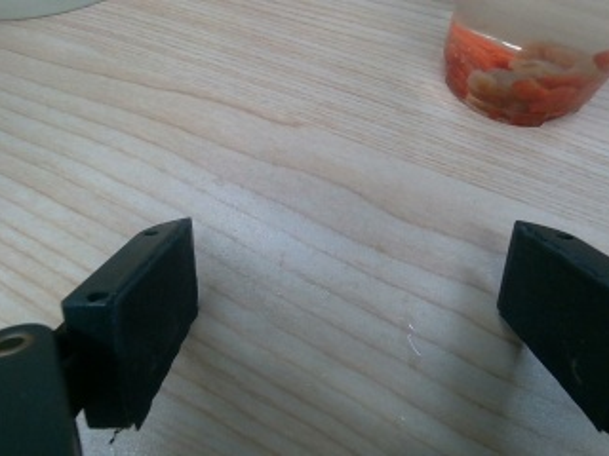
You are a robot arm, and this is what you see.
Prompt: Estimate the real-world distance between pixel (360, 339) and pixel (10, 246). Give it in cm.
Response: 9.9

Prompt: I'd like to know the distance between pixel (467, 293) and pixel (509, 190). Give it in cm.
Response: 3.6

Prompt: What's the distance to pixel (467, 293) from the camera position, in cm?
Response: 10.6

